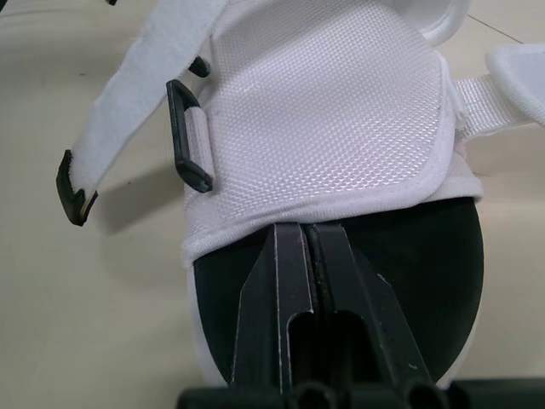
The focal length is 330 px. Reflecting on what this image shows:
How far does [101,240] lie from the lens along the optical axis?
0.124 metres

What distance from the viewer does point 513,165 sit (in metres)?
0.145

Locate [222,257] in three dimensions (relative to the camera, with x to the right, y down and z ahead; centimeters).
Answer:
(-1.5, 1.5, 9.9)

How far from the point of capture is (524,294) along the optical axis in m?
0.104

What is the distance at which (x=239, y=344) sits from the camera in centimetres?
5.9

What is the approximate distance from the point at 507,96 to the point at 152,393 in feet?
0.439

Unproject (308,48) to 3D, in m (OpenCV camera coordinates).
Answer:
(0.012, -0.054, 0.114)

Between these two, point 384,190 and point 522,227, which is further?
point 522,227

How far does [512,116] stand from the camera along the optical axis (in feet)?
0.330

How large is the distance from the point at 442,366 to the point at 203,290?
71 millimetres

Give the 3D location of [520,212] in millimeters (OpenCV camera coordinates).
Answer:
(96, 3, 128)

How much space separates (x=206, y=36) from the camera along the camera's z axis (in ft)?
0.315

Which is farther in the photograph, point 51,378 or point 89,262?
point 89,262

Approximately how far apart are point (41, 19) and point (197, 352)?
296 millimetres

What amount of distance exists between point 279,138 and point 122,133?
0.051 metres

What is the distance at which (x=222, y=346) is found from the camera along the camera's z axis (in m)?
0.091

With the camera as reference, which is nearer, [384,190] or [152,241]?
[384,190]

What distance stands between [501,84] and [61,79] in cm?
22.6

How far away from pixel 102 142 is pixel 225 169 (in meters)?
0.043

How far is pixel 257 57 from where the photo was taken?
116 millimetres

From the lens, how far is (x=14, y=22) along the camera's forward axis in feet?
0.827
